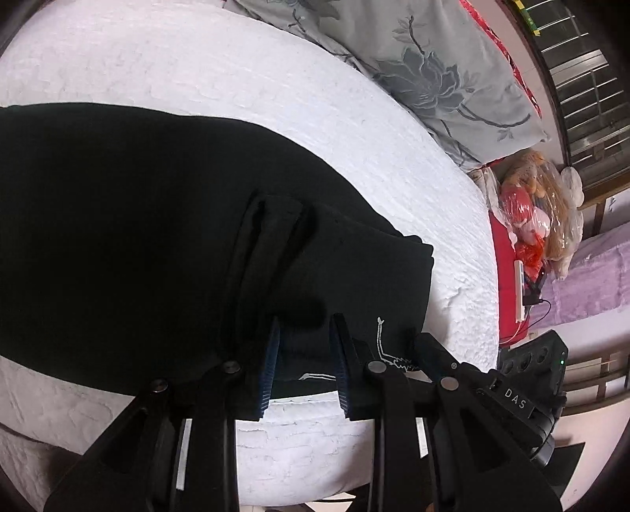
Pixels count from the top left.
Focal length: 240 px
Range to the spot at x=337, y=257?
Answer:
approx. 14.3 cm
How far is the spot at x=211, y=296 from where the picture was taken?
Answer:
approx. 10.8 cm
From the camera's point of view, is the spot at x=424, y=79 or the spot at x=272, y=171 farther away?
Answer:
the spot at x=424, y=79
